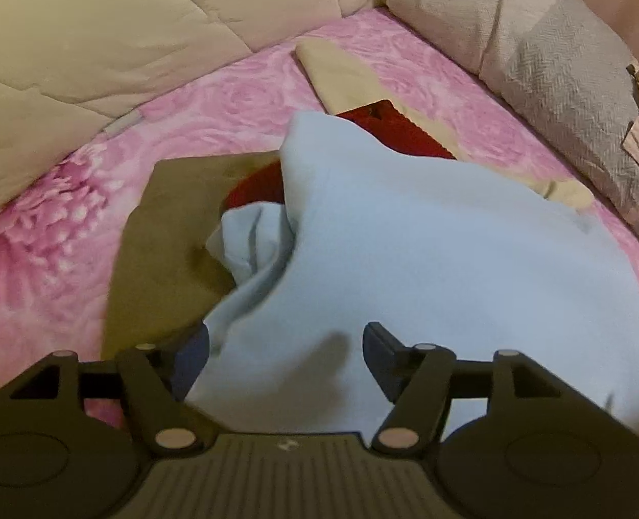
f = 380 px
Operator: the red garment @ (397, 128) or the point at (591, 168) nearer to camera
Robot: The red garment @ (397, 128) is closer to the camera.
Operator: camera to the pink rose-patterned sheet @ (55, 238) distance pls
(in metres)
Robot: Around 0.317 m.
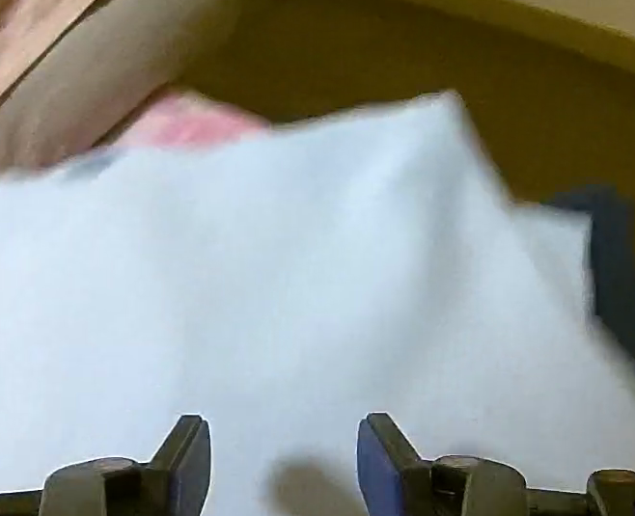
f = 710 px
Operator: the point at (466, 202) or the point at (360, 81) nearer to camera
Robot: The point at (466, 202) is closer to the camera.
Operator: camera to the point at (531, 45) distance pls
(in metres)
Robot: Around 1.323 m.
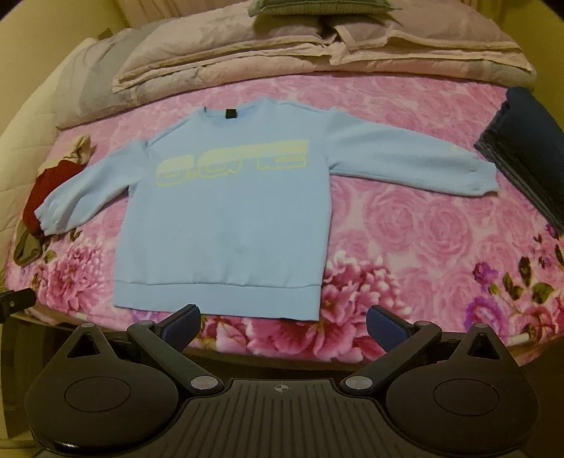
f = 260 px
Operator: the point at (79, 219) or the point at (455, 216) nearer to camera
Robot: The point at (455, 216) is closer to the camera.
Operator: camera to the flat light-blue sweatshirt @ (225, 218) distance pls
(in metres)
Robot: Around 0.502 m.
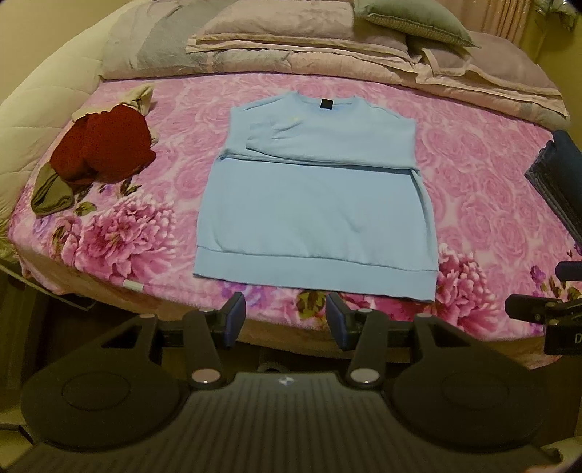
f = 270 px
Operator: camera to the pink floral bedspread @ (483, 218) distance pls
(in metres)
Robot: Around 0.478 m.
